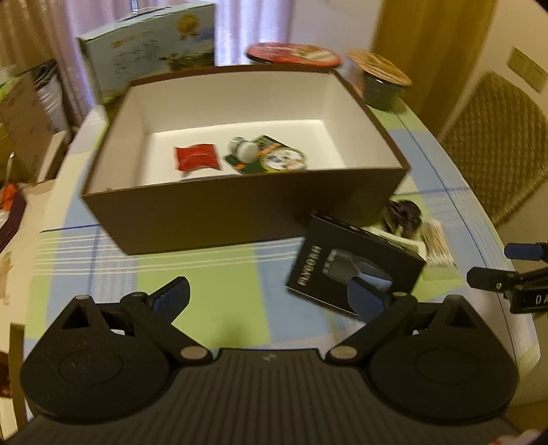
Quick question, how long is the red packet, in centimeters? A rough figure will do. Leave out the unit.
7

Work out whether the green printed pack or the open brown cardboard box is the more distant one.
green printed pack

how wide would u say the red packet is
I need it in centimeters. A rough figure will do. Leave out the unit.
4

